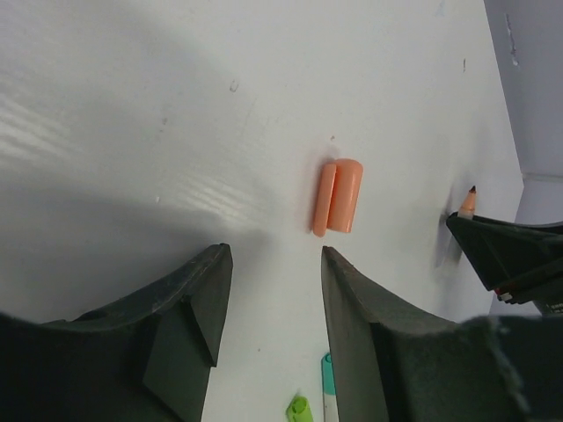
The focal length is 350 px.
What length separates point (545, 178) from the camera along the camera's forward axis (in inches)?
31.43

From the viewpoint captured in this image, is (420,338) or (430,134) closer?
(420,338)

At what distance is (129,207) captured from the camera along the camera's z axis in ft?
0.391

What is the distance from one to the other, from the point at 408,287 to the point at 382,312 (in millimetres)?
285

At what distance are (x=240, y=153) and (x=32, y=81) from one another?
77mm

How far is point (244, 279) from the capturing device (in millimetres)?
168

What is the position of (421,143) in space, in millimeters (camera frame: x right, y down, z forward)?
(118, -61, 296)

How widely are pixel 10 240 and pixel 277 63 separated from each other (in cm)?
12.3

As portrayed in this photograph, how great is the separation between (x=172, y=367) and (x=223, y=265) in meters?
0.058

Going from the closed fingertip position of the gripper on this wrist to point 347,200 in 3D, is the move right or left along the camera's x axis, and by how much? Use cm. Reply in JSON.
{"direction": "right", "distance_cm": 3.8}

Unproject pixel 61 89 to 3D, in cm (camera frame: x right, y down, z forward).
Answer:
(-6.4, -3.6, 9.8)

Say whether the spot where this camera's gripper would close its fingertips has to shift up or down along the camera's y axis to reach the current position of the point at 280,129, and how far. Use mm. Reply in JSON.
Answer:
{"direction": "up", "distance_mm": 57}

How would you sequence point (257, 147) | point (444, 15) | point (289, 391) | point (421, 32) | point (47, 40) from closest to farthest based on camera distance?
point (47, 40), point (257, 147), point (289, 391), point (421, 32), point (444, 15)

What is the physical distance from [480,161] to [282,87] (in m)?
0.386

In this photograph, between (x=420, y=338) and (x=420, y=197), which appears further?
(x=420, y=197)

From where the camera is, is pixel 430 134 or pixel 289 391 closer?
pixel 289 391

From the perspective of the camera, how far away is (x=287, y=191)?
0.178 metres

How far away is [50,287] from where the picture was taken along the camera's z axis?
105 millimetres

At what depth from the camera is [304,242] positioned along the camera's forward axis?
19.8cm

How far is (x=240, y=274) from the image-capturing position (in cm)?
16.5

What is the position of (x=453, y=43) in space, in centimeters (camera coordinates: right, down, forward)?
(15.2, -15.4, 30.7)

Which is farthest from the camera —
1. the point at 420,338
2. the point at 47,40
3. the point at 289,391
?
the point at 289,391

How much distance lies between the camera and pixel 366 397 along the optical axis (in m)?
0.071

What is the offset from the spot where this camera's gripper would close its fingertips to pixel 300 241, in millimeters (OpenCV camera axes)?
(13, -1, 45)

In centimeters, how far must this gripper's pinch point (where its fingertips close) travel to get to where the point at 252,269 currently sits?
2.6

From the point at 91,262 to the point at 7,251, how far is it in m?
0.023

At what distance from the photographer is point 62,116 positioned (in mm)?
99
